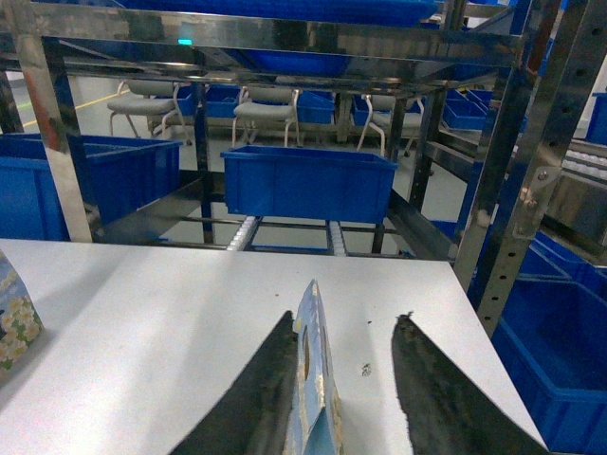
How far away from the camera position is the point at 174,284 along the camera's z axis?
0.55 m

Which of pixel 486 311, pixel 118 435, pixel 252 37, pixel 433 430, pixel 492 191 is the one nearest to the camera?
pixel 433 430

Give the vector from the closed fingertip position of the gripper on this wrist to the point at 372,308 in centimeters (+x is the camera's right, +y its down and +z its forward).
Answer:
(7.6, 7.9, 43.2)

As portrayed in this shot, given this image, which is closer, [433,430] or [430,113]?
[433,430]

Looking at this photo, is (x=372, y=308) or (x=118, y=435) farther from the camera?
(x=372, y=308)

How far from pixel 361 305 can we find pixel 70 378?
1.175ft

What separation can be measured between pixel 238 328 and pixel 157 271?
0.595ft

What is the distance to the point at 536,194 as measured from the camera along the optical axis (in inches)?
24.05

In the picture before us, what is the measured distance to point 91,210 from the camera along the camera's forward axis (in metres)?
0.63

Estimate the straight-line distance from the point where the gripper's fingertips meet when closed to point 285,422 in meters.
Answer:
0.03

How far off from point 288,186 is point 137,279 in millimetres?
539

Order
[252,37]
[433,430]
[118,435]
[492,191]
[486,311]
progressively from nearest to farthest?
1. [433,430]
2. [118,435]
3. [252,37]
4. [492,191]
5. [486,311]

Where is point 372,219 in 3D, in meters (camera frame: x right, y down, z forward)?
(0.166, -0.047, 1.049)

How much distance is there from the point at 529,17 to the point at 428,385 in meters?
0.56

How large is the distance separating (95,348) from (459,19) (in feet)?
3.62

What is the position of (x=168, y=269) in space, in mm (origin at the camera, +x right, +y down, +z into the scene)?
(-220, 51, 582)

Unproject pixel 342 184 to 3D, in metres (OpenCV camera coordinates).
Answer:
(0.083, -0.139, 1.016)

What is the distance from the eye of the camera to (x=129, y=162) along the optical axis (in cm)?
92.1

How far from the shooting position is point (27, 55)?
1.630 ft

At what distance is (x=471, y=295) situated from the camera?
755 mm

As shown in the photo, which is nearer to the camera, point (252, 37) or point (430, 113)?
point (252, 37)

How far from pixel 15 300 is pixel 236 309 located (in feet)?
0.81

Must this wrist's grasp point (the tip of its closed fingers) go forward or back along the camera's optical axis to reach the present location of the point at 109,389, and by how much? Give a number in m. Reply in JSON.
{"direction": "forward", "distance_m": 0.294}

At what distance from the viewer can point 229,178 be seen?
3.356ft

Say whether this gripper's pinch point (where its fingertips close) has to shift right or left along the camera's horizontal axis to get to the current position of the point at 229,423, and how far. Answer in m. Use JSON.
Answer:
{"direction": "left", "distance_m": 0.023}

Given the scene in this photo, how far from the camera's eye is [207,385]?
1.337 ft

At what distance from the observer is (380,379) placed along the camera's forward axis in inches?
16.70
